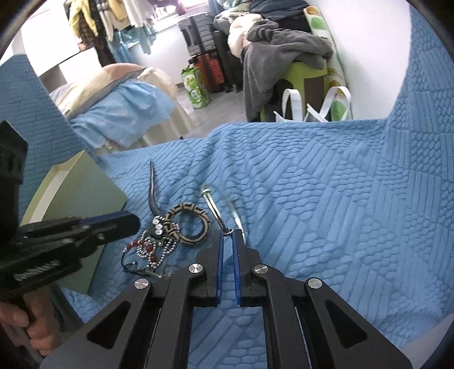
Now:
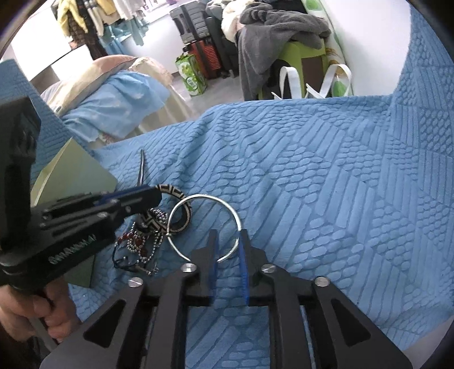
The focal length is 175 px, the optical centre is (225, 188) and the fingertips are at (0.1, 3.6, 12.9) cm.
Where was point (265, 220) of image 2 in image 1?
[266, 233]
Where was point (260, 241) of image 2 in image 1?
[262, 250]
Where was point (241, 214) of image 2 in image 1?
[247, 227]
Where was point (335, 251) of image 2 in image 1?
[325, 261]
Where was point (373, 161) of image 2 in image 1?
[364, 183]
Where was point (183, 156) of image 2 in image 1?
[195, 174]
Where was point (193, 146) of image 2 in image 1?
[203, 165]
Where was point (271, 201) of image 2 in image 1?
[272, 216]
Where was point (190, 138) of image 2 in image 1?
[200, 157]
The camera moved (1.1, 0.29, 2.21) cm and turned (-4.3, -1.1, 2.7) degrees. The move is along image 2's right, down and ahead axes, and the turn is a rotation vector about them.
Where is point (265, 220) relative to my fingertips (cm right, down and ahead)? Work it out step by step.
Same point in image 1: (266, 233)
Lens distortion: small
Without the rotation = (266, 233) rotated by (4.3, 1.1, -2.7) degrees = (271, 217)
Parallax in x = 271 - 265 = 6 px, too small to triangulate
Estimated depth ≈ 14.8 cm
Right of the camera = (x - centre x) * depth / focal length = (265 - 225) * 14.8 / 175 = 3.4 cm
Down from the camera = (y - centre y) * depth / focal length = (220 - 188) * 14.8 / 175 = 2.7 cm
From the fingertips = (right, down, depth) - fingertips = (3.4, 2.7, 14.8) - (0.1, 3.6, 12.9) = (3.3, -0.9, 1.9) cm
Would the fingertips close on that exact spot? no
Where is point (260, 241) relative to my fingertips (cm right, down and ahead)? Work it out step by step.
Same point in image 1: (262, 250)
Lens distortion: small
Without the rotation = (262, 250) rotated by (4.3, 1.1, -2.7) degrees = (267, 234)
Parallax in x = 267 - 260 = 7 px, too small to triangulate
Estimated depth ≈ 13.8 cm
Right of the camera ≈ 2.9 cm
Down from the camera ≈ 4.4 cm
From the fingertips = (right, down, depth) - fingertips = (2.9, 4.4, 13.8) - (0.1, 3.6, 12.9) = (2.8, 0.8, 0.9) cm
Would the fingertips close on that exact spot? maybe
